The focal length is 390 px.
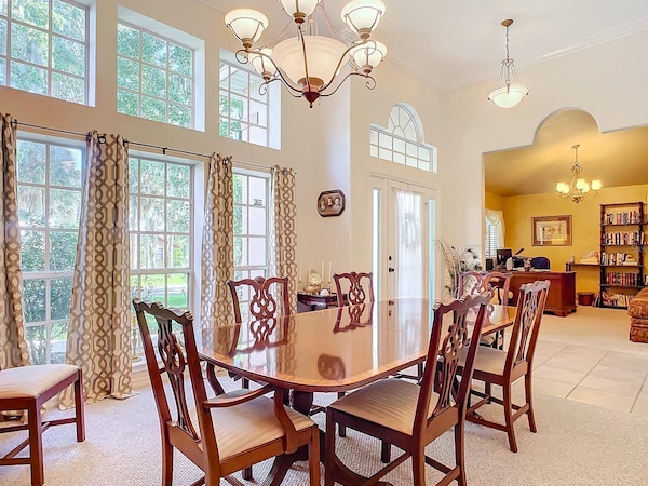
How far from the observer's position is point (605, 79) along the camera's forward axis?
459 centimetres

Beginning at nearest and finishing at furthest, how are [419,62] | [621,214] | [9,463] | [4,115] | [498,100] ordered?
[9,463]
[4,115]
[498,100]
[419,62]
[621,214]

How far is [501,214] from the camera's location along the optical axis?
31.1 ft

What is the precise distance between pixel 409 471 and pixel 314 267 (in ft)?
9.34

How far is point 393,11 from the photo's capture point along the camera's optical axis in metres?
4.07

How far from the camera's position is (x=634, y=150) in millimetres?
6848

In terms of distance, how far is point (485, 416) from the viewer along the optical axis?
2734 mm

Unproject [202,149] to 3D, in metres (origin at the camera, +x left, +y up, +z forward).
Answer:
(1.16, 0.89, 3.73)

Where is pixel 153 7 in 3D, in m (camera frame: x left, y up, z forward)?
(1.51, 2.09, 3.47)

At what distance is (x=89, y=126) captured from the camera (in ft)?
10.1

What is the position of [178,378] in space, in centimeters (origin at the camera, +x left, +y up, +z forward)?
(57, -53, 151)

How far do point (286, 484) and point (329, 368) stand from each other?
2.86ft

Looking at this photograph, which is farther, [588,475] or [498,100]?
[498,100]

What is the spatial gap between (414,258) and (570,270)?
540cm

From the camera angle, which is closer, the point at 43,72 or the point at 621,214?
the point at 43,72

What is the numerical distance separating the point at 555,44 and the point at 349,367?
5.11 m

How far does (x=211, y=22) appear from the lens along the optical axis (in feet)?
12.8

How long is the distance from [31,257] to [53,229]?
26 centimetres

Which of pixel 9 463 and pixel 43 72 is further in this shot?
pixel 43 72

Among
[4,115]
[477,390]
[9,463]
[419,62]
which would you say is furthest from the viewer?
[419,62]

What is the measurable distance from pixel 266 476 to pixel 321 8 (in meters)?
4.07

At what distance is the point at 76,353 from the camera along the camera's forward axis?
293 centimetres

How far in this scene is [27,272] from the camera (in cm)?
294
